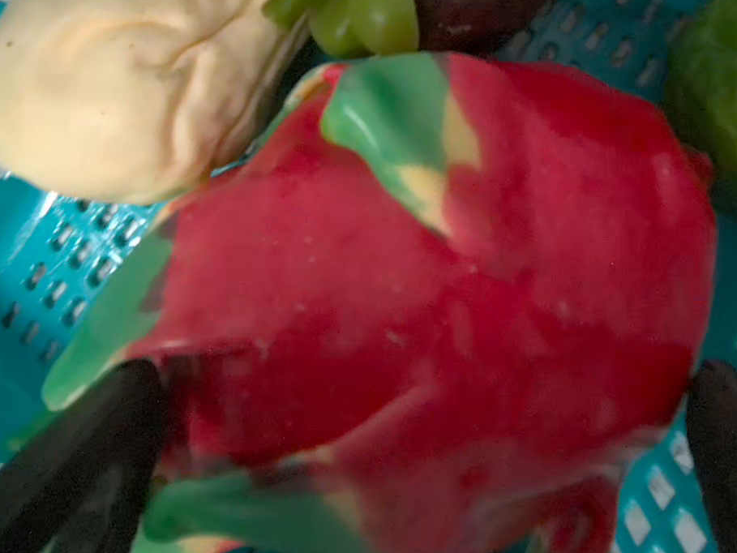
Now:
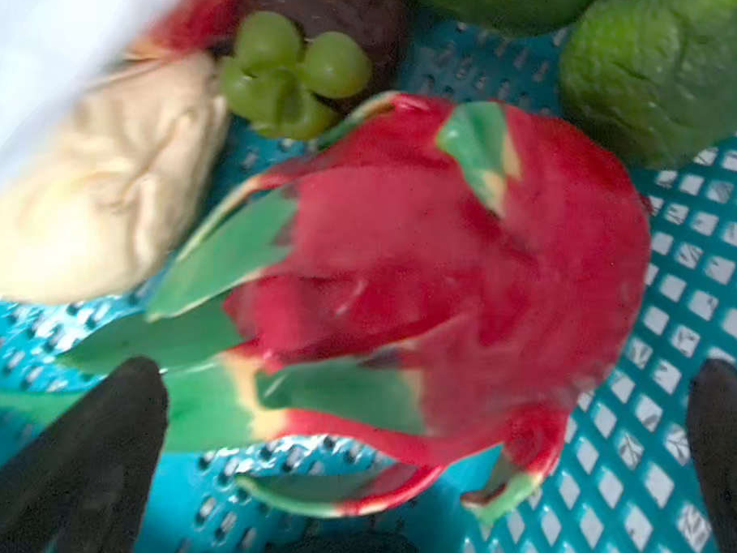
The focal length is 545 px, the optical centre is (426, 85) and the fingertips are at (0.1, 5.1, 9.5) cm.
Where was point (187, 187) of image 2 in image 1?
[252, 77]
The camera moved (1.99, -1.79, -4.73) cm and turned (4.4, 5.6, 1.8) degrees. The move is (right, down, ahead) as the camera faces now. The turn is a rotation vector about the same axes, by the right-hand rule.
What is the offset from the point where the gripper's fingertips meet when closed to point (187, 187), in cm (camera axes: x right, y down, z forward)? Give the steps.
Same point in image 1: (252, 77)
Lens distortion: small, but non-square pixels can throw off triangulation
Depth ≈ 20.9 cm
Right of the camera ≈ -9.2 cm
Down from the camera ≈ 3.6 cm
Offset = (right, down, depth) - fingertips = (-9.2, 3.6, 20.9) - (0.1, 5.1, 9.5) = (-9.3, -1.5, 11.4) cm
Would the fingertips close on that exact spot? no
